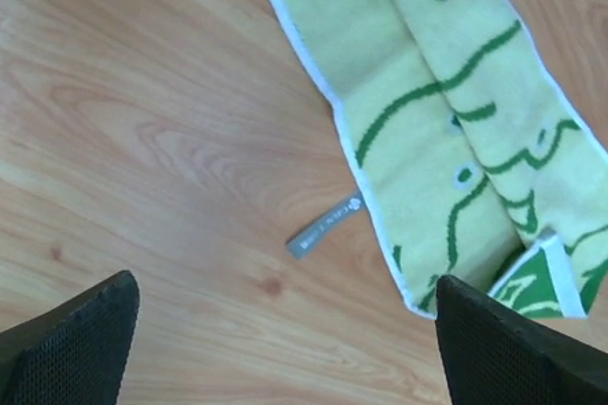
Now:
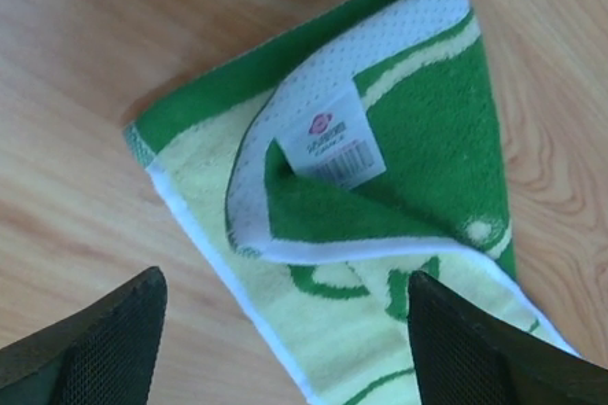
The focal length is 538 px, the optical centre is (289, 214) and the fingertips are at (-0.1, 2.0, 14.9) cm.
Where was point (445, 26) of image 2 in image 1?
out of view
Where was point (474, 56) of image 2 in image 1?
out of view
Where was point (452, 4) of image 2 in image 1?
out of view
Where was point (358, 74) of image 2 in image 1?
out of view
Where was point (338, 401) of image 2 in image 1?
[359, 130]
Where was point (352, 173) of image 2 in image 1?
out of view
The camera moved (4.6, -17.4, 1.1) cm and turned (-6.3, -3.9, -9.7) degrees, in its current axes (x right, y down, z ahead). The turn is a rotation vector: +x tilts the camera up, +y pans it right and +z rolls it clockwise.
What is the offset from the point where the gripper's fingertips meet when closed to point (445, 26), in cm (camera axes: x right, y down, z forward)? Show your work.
In image 1: out of view, so can't triangulate
Depth ≈ 16.3 cm
Right of the camera = (x - centre x) × depth / focal length = (445 - 289) × 16.3 / 538 = 4.7 cm
Down from the camera = (y - centre y) × depth / focal length = (26 - 214) × 16.3 / 538 = -5.7 cm
From the fingertips = (right, down, depth) - fingertips = (4.7, -5.7, 16.3) - (-0.1, 2.0, 14.9) = (4.8, -7.7, 1.4) cm
Between the fingers? no
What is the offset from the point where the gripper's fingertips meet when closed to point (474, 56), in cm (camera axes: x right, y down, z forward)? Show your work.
In image 1: out of view, so can't triangulate
Depth ≈ 17.3 cm
Right of the camera = (x - centre x) × depth / focal length = (474 - 289) × 17.3 / 538 = 5.9 cm
Down from the camera = (y - centre y) × depth / focal length = (56 - 214) × 17.3 / 538 = -5.1 cm
From the fingertips = (right, down, depth) - fingertips = (5.9, -5.1, 17.3) - (-0.1, 2.0, 14.9) = (6.0, -7.1, 2.4) cm
Between the fingers? no
